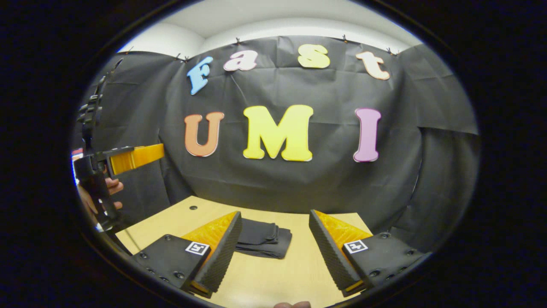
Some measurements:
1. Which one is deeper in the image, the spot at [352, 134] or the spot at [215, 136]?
the spot at [215, 136]
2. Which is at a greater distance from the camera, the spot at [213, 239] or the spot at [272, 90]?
the spot at [272, 90]
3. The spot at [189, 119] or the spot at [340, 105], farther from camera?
the spot at [189, 119]
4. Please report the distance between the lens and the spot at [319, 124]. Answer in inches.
26.4 inches
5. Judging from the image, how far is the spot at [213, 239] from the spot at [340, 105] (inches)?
30.9 inches
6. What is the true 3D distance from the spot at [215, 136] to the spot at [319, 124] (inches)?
24.5 inches
